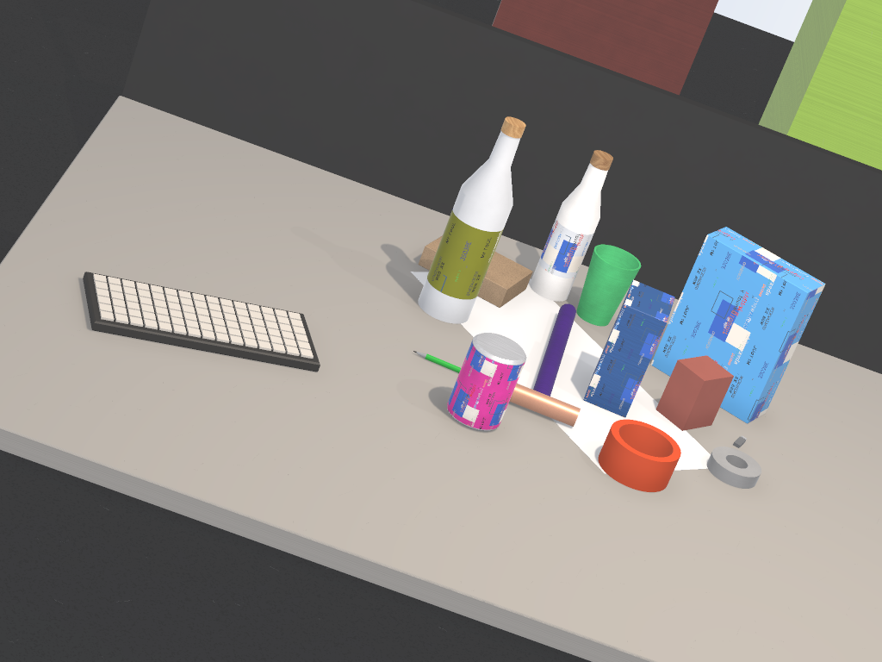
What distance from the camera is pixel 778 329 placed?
10.822ft

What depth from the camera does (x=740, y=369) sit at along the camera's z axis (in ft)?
10.969

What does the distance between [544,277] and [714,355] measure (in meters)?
0.290

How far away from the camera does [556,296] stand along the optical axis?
11.472 ft

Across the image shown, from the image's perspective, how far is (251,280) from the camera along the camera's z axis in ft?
10.580

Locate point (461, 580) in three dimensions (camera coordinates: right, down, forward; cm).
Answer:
(2.3, 28.9, 273.8)

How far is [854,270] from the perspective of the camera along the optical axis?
372.6 cm

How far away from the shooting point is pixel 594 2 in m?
5.849

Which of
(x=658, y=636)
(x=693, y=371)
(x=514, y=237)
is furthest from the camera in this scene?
(x=514, y=237)

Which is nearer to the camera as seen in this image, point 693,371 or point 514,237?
point 693,371

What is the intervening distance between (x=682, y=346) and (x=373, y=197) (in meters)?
0.548

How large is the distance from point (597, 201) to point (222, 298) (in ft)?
2.053

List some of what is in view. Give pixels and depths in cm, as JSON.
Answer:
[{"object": "block", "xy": [694, 392], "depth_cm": 324.6}]

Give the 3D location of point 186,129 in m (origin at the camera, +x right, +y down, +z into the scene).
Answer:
(-0.386, -0.305, 3.590)

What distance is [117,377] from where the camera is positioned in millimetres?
2876

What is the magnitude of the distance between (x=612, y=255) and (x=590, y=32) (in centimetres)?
248.1

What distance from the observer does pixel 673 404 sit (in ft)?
10.744
